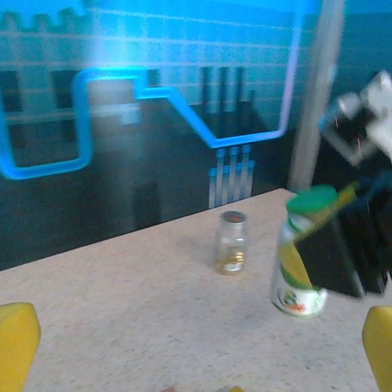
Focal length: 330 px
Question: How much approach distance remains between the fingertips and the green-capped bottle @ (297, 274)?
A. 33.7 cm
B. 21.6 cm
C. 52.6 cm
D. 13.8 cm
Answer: D. 13.8 cm

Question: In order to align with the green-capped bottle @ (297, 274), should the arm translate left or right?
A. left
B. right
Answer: B. right

